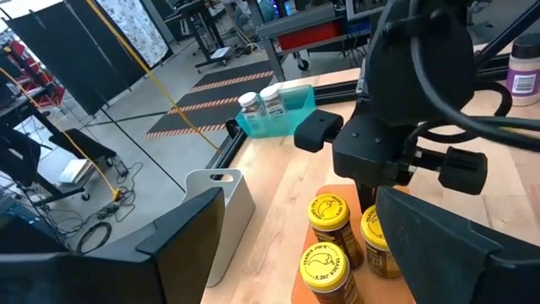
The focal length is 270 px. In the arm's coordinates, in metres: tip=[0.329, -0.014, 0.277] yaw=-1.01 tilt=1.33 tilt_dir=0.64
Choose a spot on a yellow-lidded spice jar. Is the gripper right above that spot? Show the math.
Yellow-lidded spice jar: pixel (325, 269)
Going straight down, the gripper lands: below the image
Offset right in the image ≈ -0.014 m
Offset up in the image ≈ 0.077 m
Image right, in the arm's axes = (cos(yaw), sin(yaw)) = (cos(-1.01), sin(-1.01)) = (0.532, -0.847)
Image up, in the arm's axes = (-sin(yaw), cos(yaw)) = (0.847, 0.532)
Move = offset right · image right + offset up · image up = -0.014 · (0.532, -0.847) + 0.077 · (0.847, 0.532) = (0.058, 0.053) m
Target = tip + move = (0.329, -0.014) + (0.058, 0.053) = (0.387, 0.039) m
Length of the move = √(0.058² + 0.053²) = 0.079 m
Lined up (within 0.02 m)? 0.079 ≥ 0.02, so no
